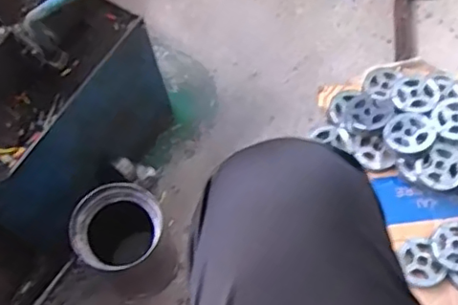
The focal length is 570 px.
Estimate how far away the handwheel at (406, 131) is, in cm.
90.5
